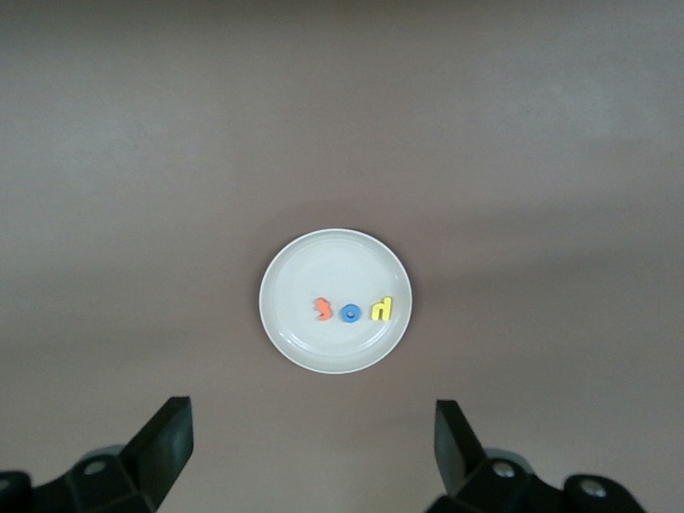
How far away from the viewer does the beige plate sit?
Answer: about 56.2 cm
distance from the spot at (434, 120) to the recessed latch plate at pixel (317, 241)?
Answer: I can't tell, because I don't see any recessed latch plate.
